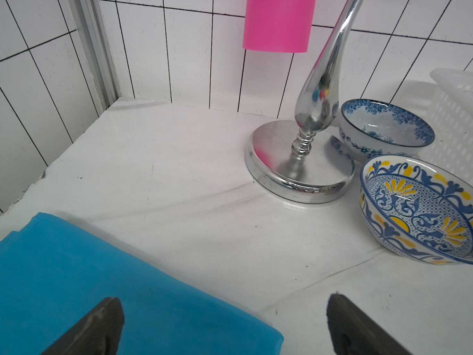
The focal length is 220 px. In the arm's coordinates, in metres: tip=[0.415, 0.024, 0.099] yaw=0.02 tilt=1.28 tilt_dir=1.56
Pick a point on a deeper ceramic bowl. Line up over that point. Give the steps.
Deeper ceramic bowl: at (429, 217)
Going straight down, the gripper lands at: (205, 349)
Gap right in the image ≈ 0.234 m
Gap up in the image ≈ 0.106 m
Image right, in the arm's axes = (cos(yaw), sin(yaw)) = (cos(0.02), sin(0.02)) = (1.000, 0.020)
Image up, in the arm's axes = (-sin(yaw), cos(yaw)) = (-0.020, 1.000)
Move = gap right × image right + gap up × image up = 0.234 × (1.000, 0.020) + 0.106 × (-0.020, 1.000) = (0.232, 0.111) m
New position = tip + move = (0.415, 0.024) + (0.232, 0.111) = (0.647, 0.135) m
Distance to move = √(0.232² + 0.111²) = 0.257 m
Lined up before the move (within 0.02 m)? 0.257 ≥ 0.02, so no
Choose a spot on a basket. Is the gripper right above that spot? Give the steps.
Basket: at (471, 111)
Going straight down, the gripper lands at: (205, 349)
Gap right in the image ≈ 0.309 m
Gap up in the image ≈ 0.205 m
Image right, in the arm's axes = (cos(yaw), sin(yaw)) = (cos(0.02), sin(0.02)) = (1.000, 0.020)
Image up, in the arm's axes = (-sin(yaw), cos(yaw)) = (-0.020, 1.000)
Move = gap right × image right + gap up × image up = 0.309 × (1.000, 0.020) + 0.205 × (-0.020, 1.000) = (0.305, 0.211) m
New position = tip + move = (0.415, 0.024) + (0.305, 0.211) = (0.720, 0.235) m
Distance to move = √(0.305² + 0.211²) = 0.371 m
Lined up (within 0.02 m)? 0.371 ≥ 0.02, so no
